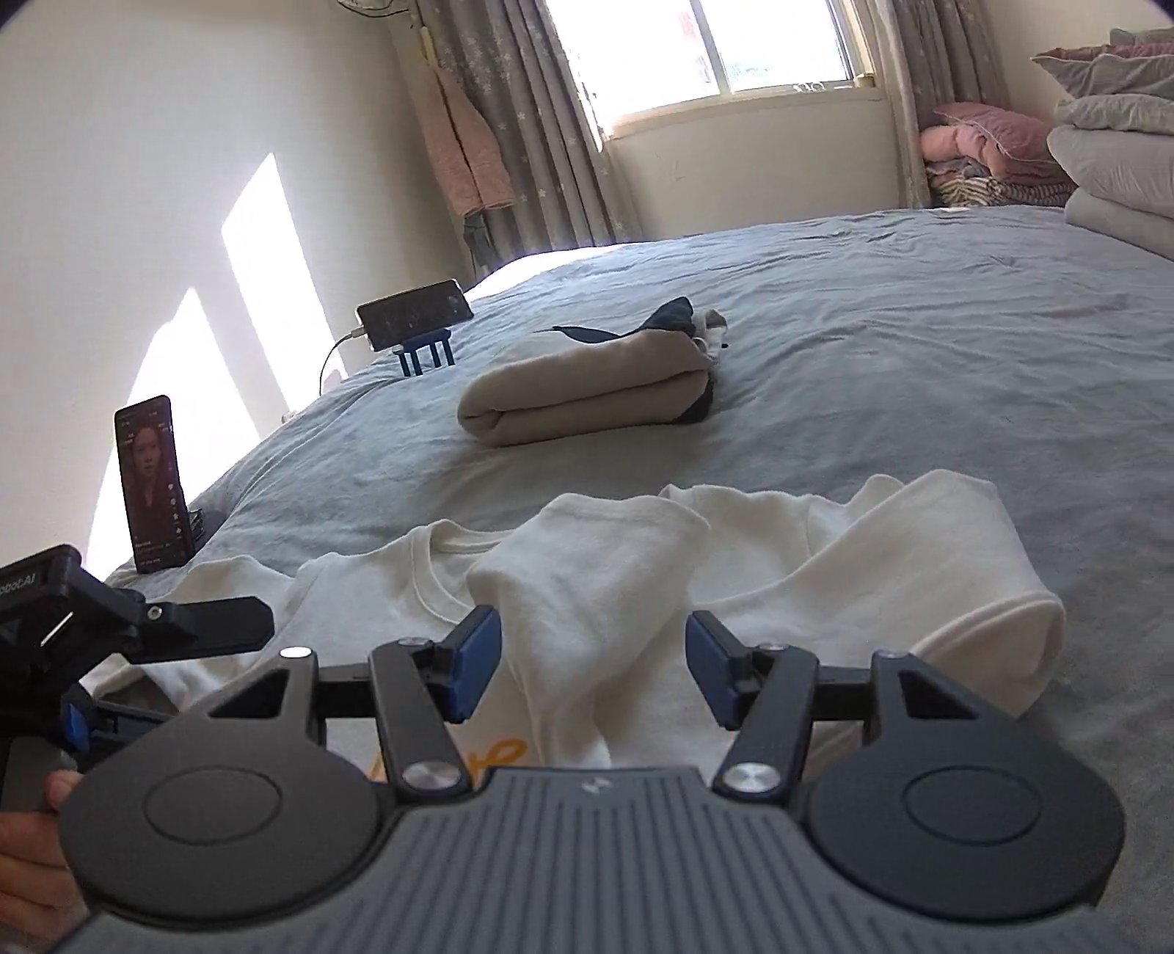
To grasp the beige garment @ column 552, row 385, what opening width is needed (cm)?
Probably around 6.4 centimeters.
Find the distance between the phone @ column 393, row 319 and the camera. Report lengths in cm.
Maybe 70.4 centimeters.
